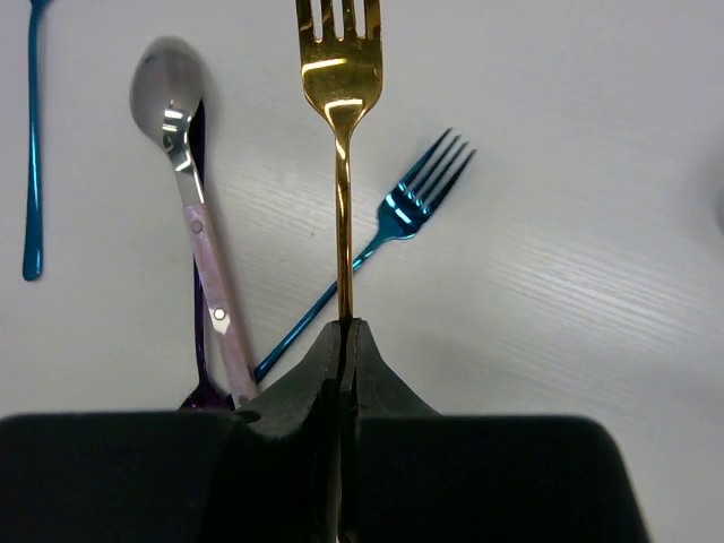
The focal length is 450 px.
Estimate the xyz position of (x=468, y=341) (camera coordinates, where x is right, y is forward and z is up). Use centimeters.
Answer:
(5.2, 22.3, -3.3)

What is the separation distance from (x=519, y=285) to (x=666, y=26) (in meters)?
0.143

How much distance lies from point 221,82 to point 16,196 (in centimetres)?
13.4

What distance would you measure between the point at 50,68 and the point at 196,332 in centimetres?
17.0

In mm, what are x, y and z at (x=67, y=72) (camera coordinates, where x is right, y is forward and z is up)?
(-165, 246, 112)

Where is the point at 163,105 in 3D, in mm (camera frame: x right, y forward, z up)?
(-104, 230, 88)

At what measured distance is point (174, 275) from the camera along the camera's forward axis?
239mm

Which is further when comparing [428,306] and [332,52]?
[428,306]

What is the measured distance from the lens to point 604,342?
0.708ft

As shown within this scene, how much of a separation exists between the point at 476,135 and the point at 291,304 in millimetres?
127

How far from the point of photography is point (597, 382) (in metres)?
0.216

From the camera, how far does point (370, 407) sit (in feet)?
0.260

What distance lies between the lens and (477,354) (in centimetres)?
22.2

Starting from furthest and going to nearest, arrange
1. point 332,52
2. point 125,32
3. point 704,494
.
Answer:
point 125,32 → point 704,494 → point 332,52

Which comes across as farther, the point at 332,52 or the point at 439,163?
the point at 439,163

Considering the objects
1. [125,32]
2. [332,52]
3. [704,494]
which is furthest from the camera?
[125,32]

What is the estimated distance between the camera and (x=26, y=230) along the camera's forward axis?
249mm

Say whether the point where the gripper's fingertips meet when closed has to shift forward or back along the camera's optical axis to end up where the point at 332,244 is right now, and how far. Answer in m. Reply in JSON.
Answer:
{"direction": "forward", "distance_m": 0.080}

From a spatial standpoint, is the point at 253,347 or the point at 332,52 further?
the point at 253,347

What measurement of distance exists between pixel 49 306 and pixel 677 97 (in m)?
0.344

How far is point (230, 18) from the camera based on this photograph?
9.29 inches

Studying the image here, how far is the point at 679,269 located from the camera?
21.2 centimetres

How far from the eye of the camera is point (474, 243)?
0.222m

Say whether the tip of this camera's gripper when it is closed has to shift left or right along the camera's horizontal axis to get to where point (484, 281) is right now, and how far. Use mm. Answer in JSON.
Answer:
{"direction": "right", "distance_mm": 65}

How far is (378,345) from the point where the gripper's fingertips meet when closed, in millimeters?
81

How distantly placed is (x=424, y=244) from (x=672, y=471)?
161 millimetres

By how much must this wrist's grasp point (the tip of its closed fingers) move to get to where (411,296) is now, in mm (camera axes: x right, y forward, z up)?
(29, 77, 8)
